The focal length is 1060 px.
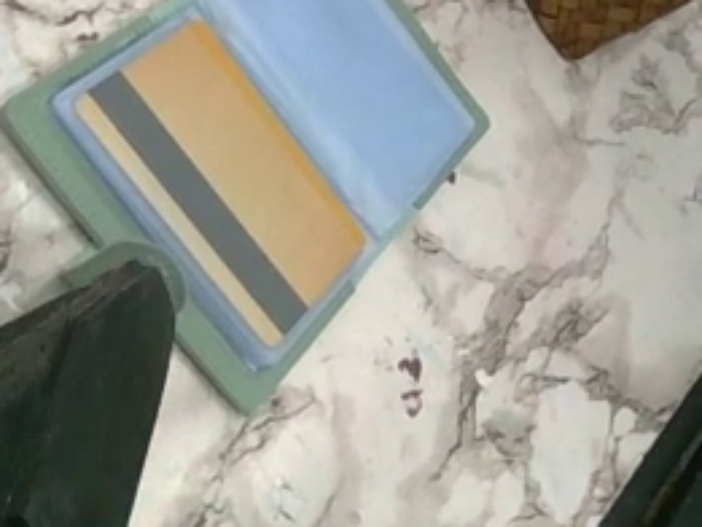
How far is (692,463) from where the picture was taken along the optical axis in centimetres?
44.0

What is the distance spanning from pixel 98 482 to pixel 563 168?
1.092 ft

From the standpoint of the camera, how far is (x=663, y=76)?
51.7 centimetres

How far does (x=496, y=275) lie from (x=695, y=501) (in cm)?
13.7

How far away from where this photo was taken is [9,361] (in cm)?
11.3

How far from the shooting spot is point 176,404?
0.960ft

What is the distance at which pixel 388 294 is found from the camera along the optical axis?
352 millimetres

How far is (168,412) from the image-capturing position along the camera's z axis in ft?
0.954

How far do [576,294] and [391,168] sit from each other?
11.0 centimetres

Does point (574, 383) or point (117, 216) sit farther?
point (574, 383)

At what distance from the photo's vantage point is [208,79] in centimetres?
31.6

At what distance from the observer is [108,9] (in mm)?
311

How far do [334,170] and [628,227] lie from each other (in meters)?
0.174

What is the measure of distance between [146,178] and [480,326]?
5.34 inches

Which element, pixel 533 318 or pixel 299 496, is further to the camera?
pixel 533 318

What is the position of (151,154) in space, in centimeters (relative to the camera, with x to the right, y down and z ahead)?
(-5.4, -3.1, 30.1)

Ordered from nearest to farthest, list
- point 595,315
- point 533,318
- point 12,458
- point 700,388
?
1. point 12,458
2. point 533,318
3. point 595,315
4. point 700,388

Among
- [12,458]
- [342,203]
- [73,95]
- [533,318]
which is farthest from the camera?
[533,318]

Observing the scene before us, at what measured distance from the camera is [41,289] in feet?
0.908

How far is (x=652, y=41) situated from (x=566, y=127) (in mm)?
110

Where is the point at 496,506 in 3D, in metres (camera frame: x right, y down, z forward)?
(0.049, 0.081, 0.357)

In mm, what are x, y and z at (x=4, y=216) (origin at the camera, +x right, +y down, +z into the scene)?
(-84, -12, 275)

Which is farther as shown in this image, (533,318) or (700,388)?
(700,388)
